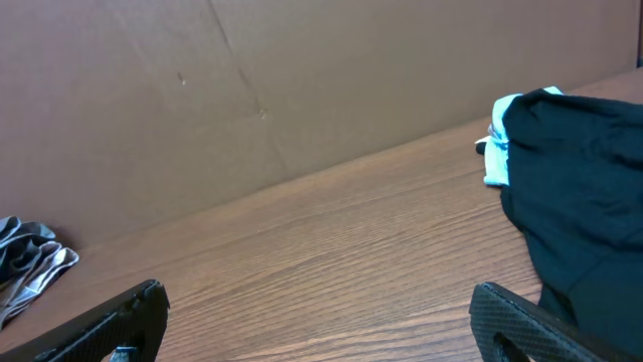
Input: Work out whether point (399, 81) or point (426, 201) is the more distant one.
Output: point (399, 81)
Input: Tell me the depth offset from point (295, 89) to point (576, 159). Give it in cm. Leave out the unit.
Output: -23.4
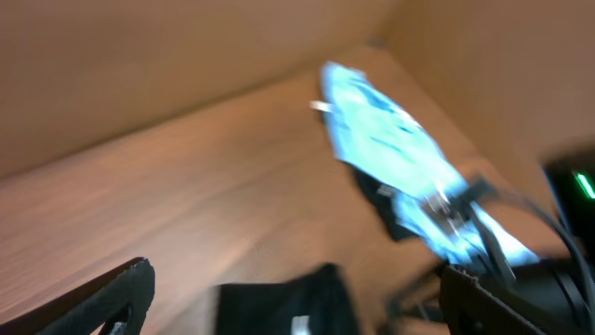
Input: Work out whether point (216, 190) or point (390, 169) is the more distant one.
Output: point (390, 169)
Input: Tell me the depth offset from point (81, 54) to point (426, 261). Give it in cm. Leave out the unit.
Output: 23.5
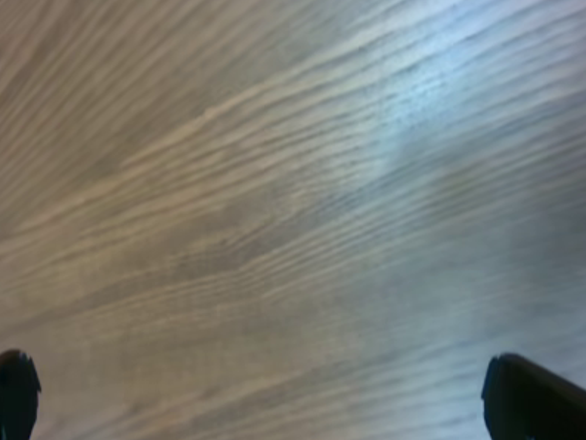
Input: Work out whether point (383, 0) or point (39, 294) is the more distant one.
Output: point (39, 294)
